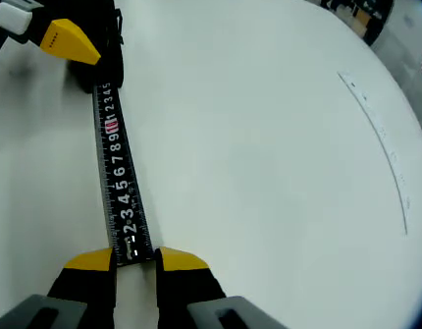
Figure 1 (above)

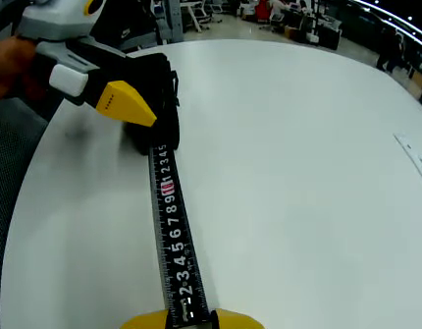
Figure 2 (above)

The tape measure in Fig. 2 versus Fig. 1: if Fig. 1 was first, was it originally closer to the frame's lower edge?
no
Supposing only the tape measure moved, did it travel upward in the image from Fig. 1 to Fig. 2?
no
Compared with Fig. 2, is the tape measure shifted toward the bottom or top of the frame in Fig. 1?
top
